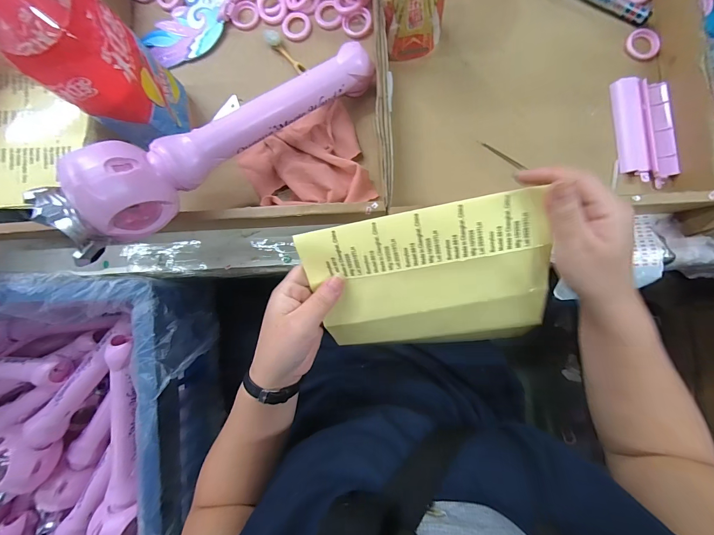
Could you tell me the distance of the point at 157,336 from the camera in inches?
14.80

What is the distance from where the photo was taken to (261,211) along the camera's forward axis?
342mm

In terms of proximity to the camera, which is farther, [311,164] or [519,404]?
[519,404]

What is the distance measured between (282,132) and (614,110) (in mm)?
403

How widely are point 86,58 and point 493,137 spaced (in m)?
0.414

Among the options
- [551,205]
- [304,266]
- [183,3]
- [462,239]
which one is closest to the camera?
[551,205]

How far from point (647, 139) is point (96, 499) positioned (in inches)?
36.08

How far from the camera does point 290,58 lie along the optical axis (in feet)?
1.334

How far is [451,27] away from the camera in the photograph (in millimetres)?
400

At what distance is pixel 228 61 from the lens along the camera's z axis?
0.420m

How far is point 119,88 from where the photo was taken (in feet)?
0.987

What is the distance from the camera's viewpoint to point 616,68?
1.241 feet

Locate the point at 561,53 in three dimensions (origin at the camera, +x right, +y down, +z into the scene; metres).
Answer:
(0.251, -0.262, 0.384)

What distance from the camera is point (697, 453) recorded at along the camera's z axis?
26.6cm

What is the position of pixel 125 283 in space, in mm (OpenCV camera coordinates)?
(-280, 19, 378)

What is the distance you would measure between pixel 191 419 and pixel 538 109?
630 millimetres

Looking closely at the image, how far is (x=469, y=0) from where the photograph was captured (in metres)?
0.402

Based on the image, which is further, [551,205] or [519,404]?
[519,404]

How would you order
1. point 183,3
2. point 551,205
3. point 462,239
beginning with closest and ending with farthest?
point 551,205 < point 462,239 < point 183,3

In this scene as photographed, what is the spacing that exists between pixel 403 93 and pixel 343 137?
94 millimetres

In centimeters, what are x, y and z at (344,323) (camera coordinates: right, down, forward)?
(-1.3, 5.5, 30.9)

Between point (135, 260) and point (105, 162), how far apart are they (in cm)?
18.5
